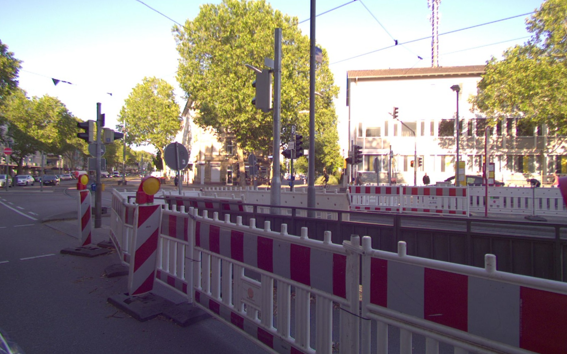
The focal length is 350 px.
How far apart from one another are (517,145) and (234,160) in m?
36.1

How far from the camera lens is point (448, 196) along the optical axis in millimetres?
11317

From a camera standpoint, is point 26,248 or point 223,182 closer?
point 26,248

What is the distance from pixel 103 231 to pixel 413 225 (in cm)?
899

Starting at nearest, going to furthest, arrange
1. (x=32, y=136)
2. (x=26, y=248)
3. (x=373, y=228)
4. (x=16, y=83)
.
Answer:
1. (x=26, y=248)
2. (x=373, y=228)
3. (x=16, y=83)
4. (x=32, y=136)

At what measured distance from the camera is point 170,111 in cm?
5721

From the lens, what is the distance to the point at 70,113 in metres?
71.0

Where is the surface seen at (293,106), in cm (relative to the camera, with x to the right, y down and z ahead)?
(107, -738, 3699)

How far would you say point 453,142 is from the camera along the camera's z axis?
121ft

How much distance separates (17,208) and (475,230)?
17.8 meters

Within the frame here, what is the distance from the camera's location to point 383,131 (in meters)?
38.0

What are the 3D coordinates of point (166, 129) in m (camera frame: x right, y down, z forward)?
(-19.39, -7.63, 56.38)

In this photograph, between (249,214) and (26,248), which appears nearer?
(249,214)

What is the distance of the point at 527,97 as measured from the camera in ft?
88.3

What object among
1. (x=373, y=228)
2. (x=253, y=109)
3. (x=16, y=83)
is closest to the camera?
(x=373, y=228)

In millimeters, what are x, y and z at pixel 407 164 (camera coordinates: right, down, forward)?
(13548, -1410, 38042)

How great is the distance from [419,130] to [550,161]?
13.1 metres

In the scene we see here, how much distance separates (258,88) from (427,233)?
20.9 ft

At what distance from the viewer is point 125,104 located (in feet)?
199

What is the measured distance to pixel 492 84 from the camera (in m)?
27.1

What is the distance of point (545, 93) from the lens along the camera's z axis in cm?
2734

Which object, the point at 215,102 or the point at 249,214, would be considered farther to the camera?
the point at 215,102

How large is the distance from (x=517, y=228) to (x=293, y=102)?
29.9m
